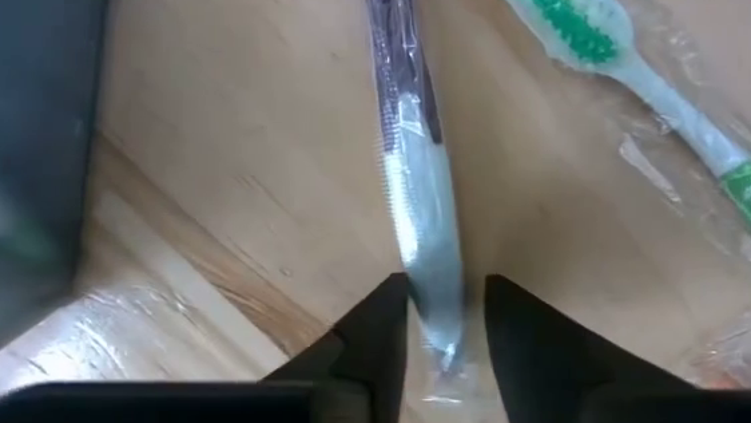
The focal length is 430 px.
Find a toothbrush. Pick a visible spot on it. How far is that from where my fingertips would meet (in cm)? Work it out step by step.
Where the fingertips would meet: pixel (449, 303), depth: about 11.0 cm
Toothbrush: pixel (413, 154), depth: about 9.4 cm
Ahead = object depth - fingertip depth = 9.4 - 11.0 = -1.6 cm
Right of the fingertips: about -0.9 cm
Down from the fingertips: about -3.5 cm
Total distance = sqrt(ahead^2 + right^2 + down^2) = sqrt((-1.6)^2 + (-0.9)^2 + (-3.5)^2) = 4.0 cm
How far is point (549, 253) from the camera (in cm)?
10.5
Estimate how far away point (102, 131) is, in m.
0.106
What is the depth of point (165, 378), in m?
0.125
